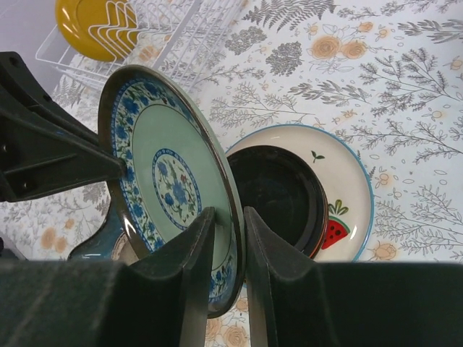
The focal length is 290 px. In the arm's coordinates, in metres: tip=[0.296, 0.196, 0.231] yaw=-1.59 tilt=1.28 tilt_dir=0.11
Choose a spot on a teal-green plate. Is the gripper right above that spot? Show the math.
Teal-green plate: pixel (152, 126)
Going straight down, the gripper lands at: (229, 213)
Offset right in the image ≈ -0.047 m
Offset up in the image ≈ 0.057 m
Image right, in the arm's axes = (cos(yaw), sin(yaw)) = (cos(-1.59), sin(-1.59)) = (-0.019, -1.000)
Image up, in the arm's axes = (-sin(yaw), cos(yaw)) = (1.000, -0.019)
Move = offset right × image right + offset up × image up = -0.047 × (-0.019, -1.000) + 0.057 × (1.000, -0.019) = (0.058, 0.046) m
New position = tip + move = (0.296, 0.196) + (0.058, 0.046) = (0.354, 0.242) m
Length of the move = √(0.058² + 0.046²) = 0.074 m
Lined up (within 0.02 m)? 0.074 ≥ 0.02, so no
